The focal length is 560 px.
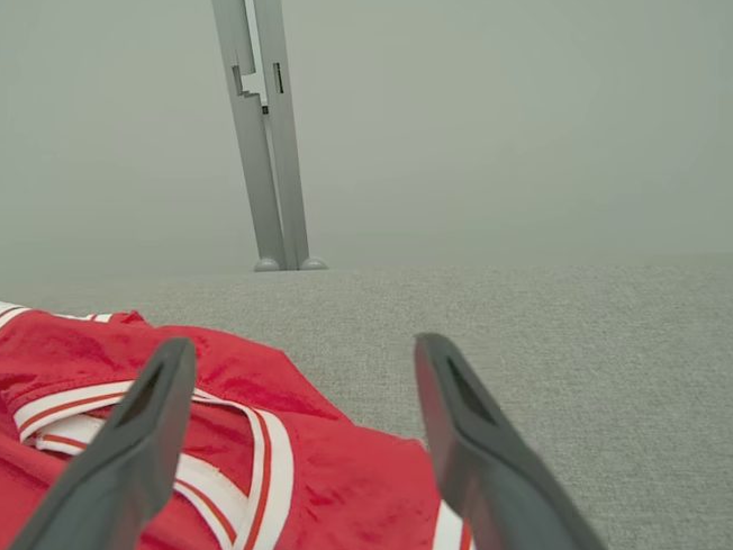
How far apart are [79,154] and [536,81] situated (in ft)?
1.94

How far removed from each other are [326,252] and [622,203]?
0.37 metres

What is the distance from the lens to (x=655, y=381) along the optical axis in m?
0.33

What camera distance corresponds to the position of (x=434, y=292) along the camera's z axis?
428 mm

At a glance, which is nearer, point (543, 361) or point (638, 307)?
point (543, 361)

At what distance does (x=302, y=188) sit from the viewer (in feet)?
2.44

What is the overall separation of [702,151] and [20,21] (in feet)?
2.73

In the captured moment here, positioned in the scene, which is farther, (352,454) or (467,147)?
(467,147)

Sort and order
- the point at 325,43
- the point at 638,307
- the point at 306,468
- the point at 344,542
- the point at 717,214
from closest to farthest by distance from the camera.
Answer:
the point at 344,542 → the point at 306,468 → the point at 638,307 → the point at 325,43 → the point at 717,214

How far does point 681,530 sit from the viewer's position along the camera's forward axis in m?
0.24

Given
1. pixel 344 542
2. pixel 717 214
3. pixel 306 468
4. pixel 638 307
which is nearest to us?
pixel 344 542

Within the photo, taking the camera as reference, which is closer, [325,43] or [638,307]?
[638,307]

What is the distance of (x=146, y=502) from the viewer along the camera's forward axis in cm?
7.8

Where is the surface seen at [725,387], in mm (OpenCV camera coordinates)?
(191, 61, 321)

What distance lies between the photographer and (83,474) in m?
0.07

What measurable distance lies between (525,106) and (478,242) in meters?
0.17

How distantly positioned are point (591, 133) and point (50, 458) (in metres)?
0.66

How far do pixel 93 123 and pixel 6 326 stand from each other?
0.51 m

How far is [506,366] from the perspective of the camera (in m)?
0.34

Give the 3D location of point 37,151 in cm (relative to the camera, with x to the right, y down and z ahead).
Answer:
(-45.9, -17.6, 73.5)

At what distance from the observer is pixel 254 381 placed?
0.962 ft

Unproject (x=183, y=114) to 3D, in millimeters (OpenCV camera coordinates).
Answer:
(-235, -208, 707)

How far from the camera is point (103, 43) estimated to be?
2.197 ft
